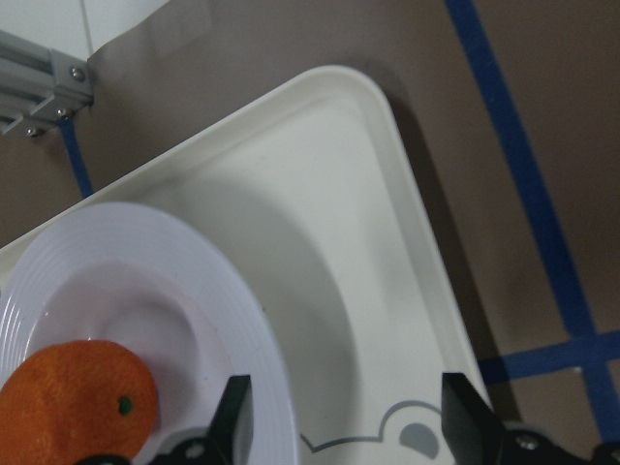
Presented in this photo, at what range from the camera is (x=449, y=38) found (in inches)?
7.69

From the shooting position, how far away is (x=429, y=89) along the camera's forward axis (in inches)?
7.83

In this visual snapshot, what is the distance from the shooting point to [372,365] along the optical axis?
8.15 inches

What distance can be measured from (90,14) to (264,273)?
8.47 inches

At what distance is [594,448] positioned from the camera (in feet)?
0.561

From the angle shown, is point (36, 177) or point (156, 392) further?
point (36, 177)

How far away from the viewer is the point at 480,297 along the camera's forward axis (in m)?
0.189

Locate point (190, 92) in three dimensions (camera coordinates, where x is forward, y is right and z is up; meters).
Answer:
(0.257, -0.069, 0.080)

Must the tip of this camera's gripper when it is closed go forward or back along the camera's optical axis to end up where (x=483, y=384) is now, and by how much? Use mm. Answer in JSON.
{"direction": "forward", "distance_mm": 27}

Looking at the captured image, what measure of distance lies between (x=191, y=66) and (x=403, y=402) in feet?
0.689

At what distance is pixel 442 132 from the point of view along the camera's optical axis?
7.73 inches

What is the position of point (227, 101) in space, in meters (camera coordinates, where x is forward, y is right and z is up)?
(0.246, -0.046, 0.072)

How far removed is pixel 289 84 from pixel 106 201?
0.133 metres

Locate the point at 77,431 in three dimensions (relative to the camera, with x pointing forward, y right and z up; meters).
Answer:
(0.201, -0.105, -0.089)

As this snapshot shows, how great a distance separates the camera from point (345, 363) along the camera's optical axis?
0.698 ft

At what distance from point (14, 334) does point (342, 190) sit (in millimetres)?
203

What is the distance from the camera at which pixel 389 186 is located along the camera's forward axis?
20.4 centimetres

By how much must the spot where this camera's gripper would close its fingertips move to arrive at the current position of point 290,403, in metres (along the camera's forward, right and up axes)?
(0.028, -0.021, -0.014)

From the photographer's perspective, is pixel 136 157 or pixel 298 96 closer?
pixel 298 96

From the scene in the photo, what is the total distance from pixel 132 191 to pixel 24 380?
0.367 ft

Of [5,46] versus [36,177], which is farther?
[36,177]

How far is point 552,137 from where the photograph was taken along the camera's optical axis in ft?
0.584

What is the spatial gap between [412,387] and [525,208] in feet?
0.297

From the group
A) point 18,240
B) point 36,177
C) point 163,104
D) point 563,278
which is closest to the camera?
point 563,278

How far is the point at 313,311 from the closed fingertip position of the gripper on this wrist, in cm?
6.4

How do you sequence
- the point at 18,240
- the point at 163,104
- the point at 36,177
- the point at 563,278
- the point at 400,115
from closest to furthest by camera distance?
the point at 563,278, the point at 400,115, the point at 163,104, the point at 18,240, the point at 36,177

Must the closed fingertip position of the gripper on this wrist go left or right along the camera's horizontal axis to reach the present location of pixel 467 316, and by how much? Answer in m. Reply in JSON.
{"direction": "right", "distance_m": 0.054}
